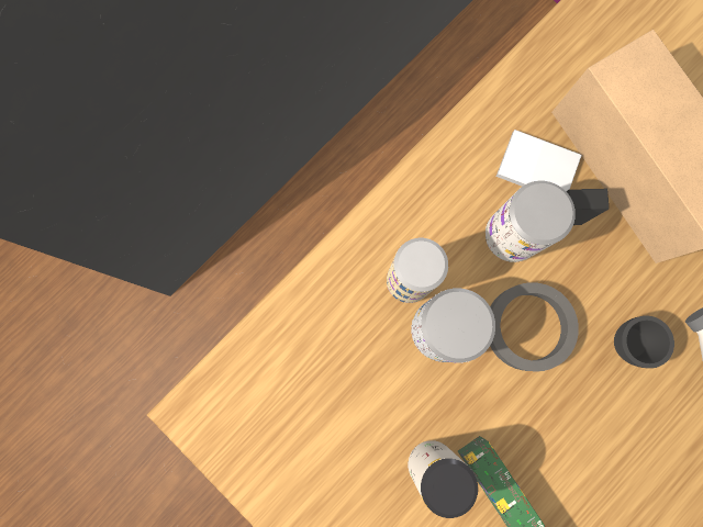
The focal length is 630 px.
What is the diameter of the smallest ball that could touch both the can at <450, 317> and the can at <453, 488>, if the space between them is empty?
~88 millimeters
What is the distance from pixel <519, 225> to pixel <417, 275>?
~115 millimeters
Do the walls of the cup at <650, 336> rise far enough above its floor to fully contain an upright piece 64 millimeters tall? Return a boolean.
false
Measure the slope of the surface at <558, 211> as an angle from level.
~0 deg
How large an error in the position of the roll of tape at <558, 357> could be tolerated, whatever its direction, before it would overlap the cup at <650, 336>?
~42 millimeters
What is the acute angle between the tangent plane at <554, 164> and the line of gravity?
~90 deg
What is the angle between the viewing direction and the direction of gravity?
~9 deg
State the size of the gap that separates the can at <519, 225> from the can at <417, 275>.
~76 millimeters
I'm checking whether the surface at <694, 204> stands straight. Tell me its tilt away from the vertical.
~89 deg
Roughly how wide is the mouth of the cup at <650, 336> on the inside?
~47 millimeters
